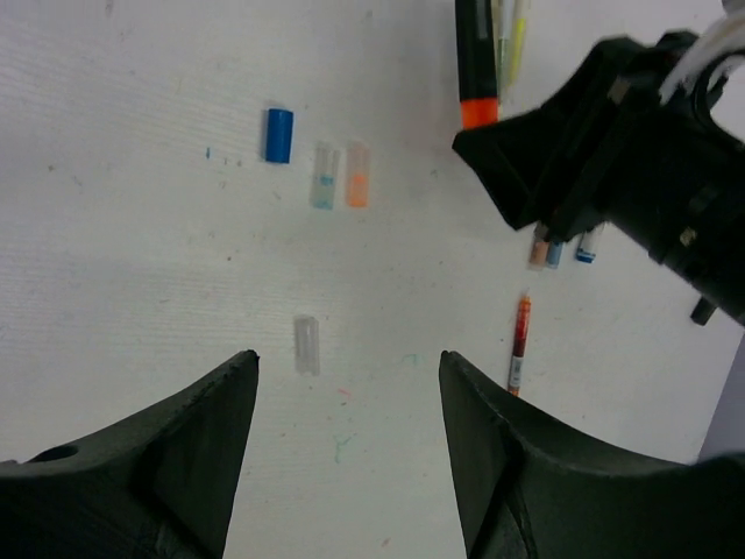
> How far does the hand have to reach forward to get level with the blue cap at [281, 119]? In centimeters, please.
roughly 16.9 cm
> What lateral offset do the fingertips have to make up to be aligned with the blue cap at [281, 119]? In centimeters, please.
left by 4.9 cm
